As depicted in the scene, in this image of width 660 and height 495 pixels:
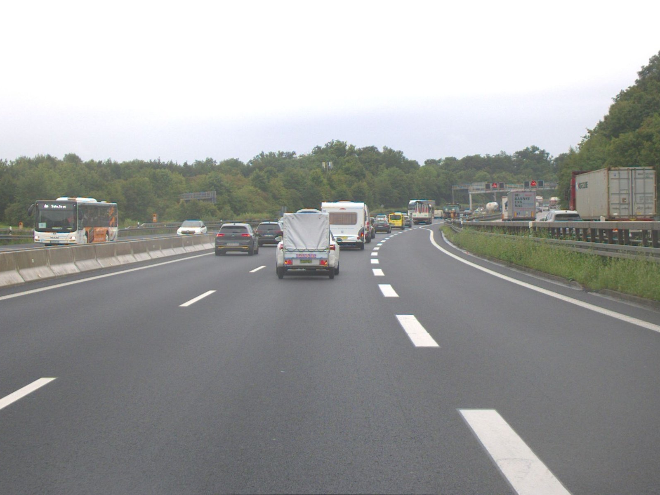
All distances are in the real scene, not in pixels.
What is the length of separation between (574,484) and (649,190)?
208ft

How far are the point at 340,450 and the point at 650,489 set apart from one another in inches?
89.5

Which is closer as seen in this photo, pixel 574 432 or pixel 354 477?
pixel 354 477

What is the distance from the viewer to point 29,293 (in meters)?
29.8

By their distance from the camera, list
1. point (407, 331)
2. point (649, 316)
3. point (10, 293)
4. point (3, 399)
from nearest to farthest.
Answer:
1. point (3, 399)
2. point (407, 331)
3. point (649, 316)
4. point (10, 293)

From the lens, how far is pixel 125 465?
8.94 m

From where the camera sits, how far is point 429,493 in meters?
8.09

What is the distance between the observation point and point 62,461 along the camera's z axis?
9136mm

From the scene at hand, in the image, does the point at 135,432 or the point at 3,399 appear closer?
the point at 135,432

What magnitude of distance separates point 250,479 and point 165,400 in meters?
3.73

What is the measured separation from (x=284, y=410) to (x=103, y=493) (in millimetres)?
3689

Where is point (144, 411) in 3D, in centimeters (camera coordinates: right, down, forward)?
(-151, 133, 1153)

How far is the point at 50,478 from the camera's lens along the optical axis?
866 cm

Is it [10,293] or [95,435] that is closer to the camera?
[95,435]

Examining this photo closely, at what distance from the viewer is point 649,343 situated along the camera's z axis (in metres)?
18.3

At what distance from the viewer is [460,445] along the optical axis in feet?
32.1

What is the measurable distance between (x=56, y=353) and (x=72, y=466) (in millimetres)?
7896

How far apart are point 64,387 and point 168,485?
5.09 meters

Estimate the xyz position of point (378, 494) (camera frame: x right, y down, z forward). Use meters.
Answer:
(0.27, 1.39, 8.03)

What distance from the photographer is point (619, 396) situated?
12753 millimetres

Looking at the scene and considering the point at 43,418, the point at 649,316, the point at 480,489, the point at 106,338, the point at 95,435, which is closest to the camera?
the point at 480,489

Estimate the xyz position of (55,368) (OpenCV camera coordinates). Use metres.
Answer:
(-2.92, 1.27, 15.03)

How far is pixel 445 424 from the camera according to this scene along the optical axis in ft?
35.8
